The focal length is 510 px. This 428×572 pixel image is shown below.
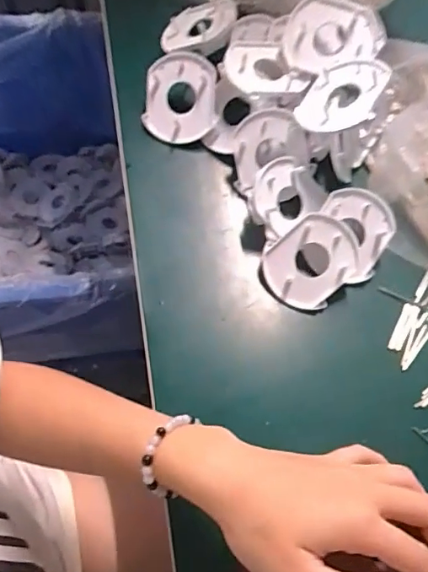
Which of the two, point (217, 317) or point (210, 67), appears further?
point (210, 67)

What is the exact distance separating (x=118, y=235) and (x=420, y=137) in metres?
0.492

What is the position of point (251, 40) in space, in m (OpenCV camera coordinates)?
(0.032, -0.209, 0.461)

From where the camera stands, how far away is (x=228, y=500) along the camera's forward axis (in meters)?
0.238

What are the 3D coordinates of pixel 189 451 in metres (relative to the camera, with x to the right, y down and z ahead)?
(-0.013, 0.089, 0.261)

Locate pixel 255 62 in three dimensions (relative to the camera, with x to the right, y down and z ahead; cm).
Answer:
(3.4, -18.2, 43.9)

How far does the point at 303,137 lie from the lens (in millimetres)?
423

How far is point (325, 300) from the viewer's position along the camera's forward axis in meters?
0.387

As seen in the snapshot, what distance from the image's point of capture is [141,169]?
1.431 ft

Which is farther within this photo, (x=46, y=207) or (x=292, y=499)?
(x=46, y=207)

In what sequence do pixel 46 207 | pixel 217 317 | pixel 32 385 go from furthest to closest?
pixel 46 207 > pixel 217 317 > pixel 32 385

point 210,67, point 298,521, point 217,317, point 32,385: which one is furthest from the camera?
point 210,67

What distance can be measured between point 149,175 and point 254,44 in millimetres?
143

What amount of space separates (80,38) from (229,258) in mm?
469

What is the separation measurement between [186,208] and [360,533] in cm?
27.5

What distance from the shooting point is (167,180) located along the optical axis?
43.3 cm

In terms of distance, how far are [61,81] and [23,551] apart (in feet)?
2.020

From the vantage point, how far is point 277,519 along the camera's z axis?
231 millimetres

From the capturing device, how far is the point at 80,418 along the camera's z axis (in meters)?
0.307

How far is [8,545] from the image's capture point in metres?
0.366

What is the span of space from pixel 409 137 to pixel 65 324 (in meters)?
0.420

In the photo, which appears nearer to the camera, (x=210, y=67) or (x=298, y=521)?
(x=298, y=521)

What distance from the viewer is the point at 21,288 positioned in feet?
1.812
